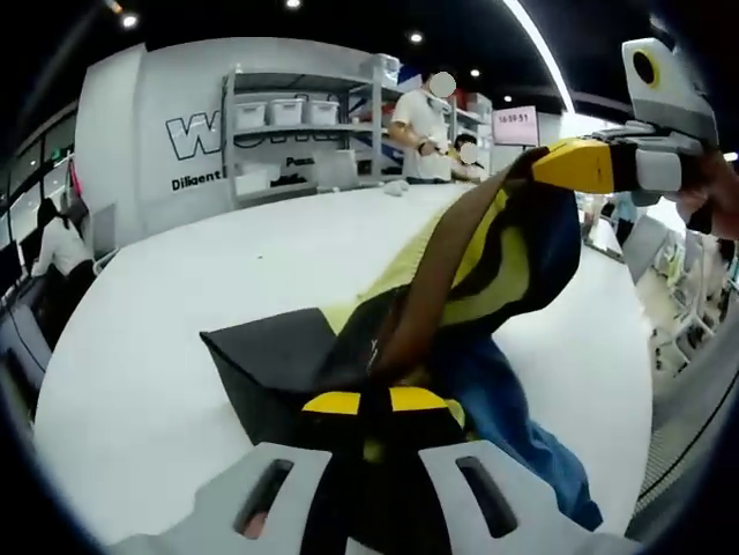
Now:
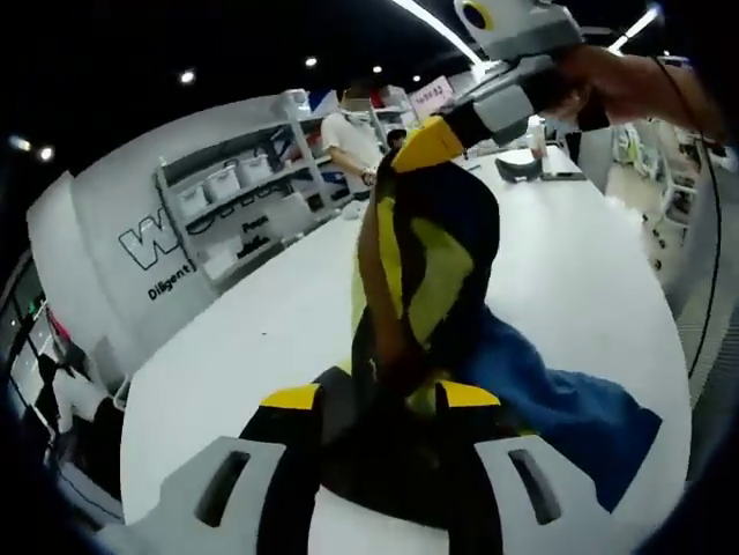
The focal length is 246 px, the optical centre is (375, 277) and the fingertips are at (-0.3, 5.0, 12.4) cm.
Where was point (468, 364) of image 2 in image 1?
[452, 375]
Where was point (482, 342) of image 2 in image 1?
[469, 359]
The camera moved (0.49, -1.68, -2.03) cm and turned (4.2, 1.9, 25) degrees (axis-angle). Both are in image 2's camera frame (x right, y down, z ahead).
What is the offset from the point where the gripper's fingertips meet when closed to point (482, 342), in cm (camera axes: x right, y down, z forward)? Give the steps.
Match in image 1: (469, 359)
Lens distortion: too large to triangulate
Depth ≈ 17.3 cm
Right of the camera ≈ 8.3 cm
Down from the camera ≈ 5.1 cm
Offset = (right, down, depth) - fingertips = (8.3, 5.1, 17.3) - (-0.3, 5.0, 12.4) = (8.6, 0.1, 4.9) cm
If I closed now, would that point be between the fingertips? no
